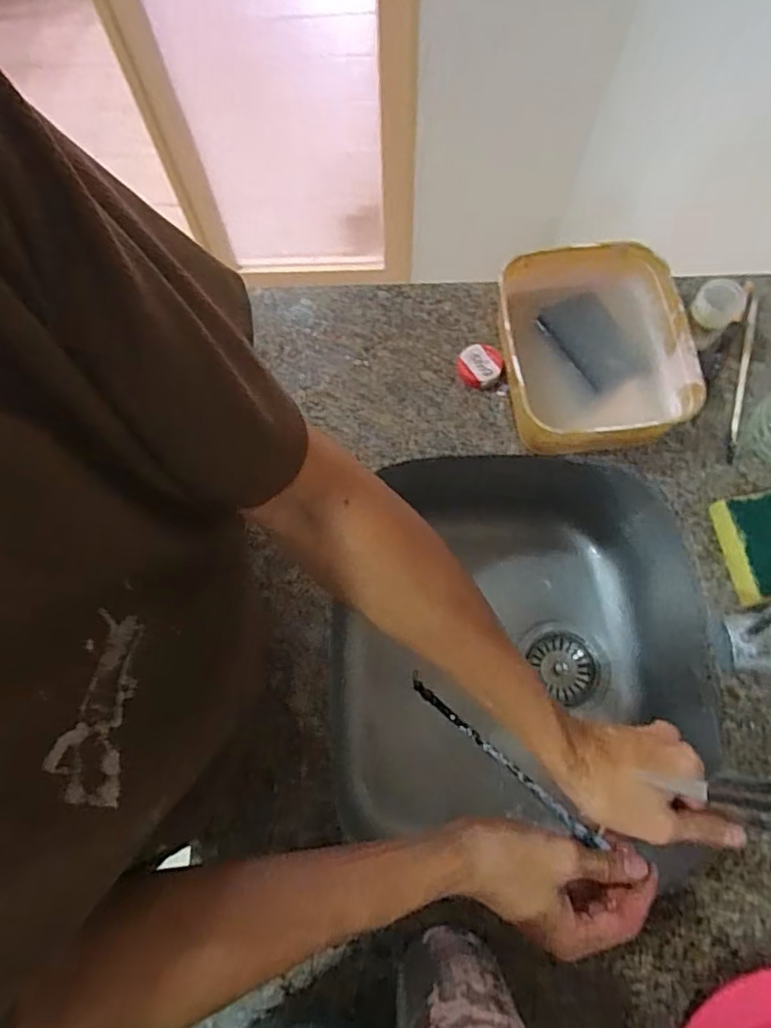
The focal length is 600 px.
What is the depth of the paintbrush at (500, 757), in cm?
51.8
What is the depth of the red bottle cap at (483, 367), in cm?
60.2
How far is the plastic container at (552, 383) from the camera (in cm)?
57.5
